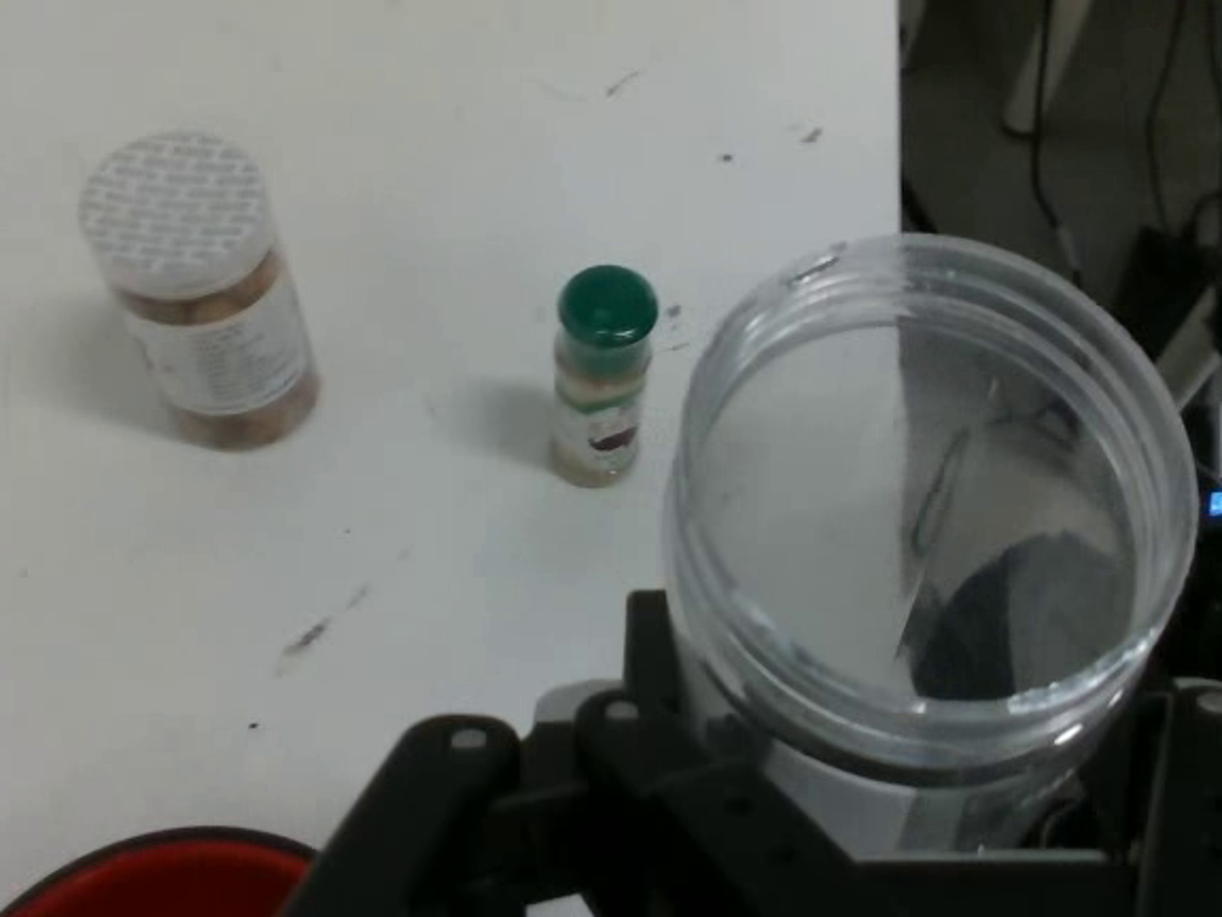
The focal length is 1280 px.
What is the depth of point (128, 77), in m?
0.627
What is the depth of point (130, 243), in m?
0.441
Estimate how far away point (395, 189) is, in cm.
61.0
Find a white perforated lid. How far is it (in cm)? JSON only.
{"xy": [177, 223], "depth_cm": 44.6}
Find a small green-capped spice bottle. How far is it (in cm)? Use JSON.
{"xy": [609, 308], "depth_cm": 46.4}
